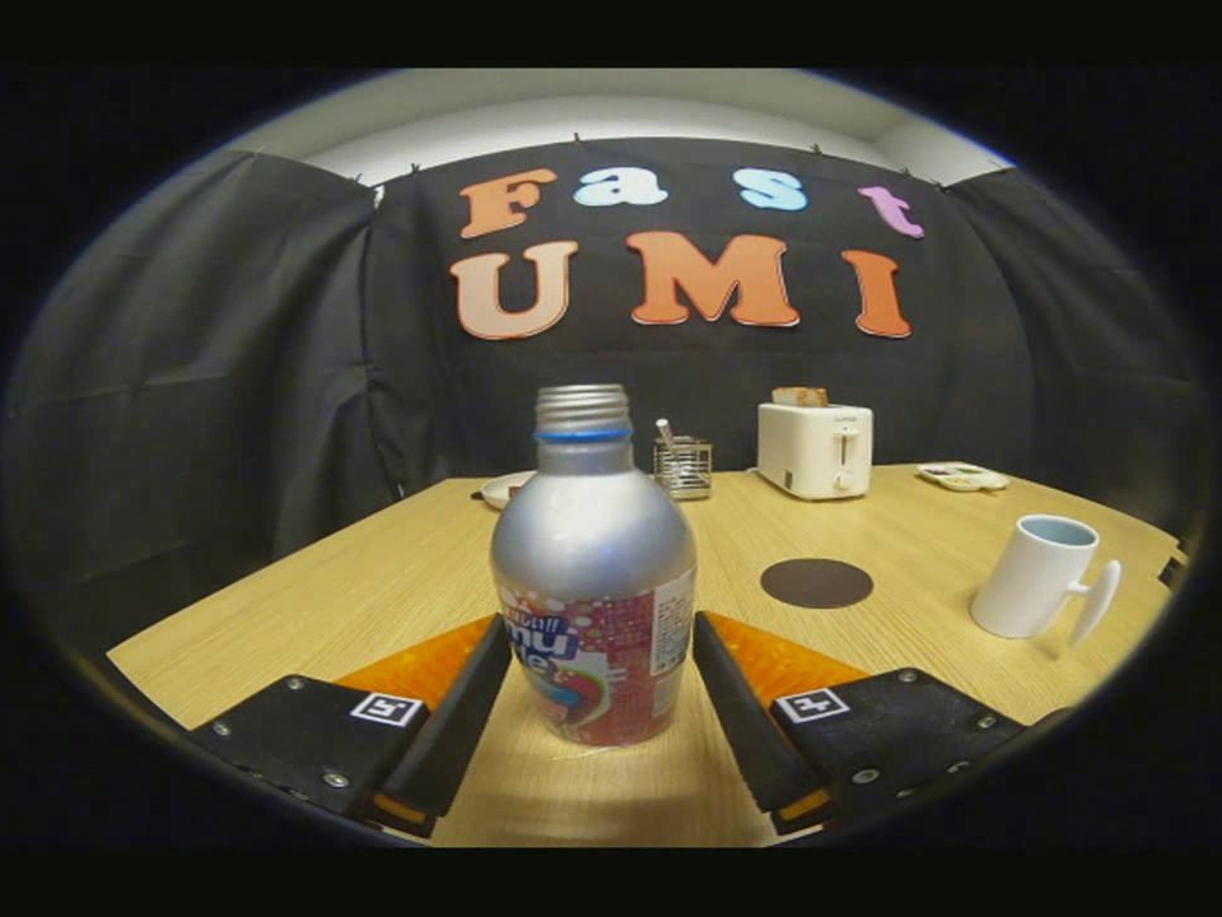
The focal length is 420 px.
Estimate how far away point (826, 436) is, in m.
0.49
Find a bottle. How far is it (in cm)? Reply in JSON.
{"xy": [593, 575], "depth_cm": 11.8}
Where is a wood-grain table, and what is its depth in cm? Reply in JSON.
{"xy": [362, 597], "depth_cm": 32.1}
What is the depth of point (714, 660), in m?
0.12
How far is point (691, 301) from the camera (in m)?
0.78
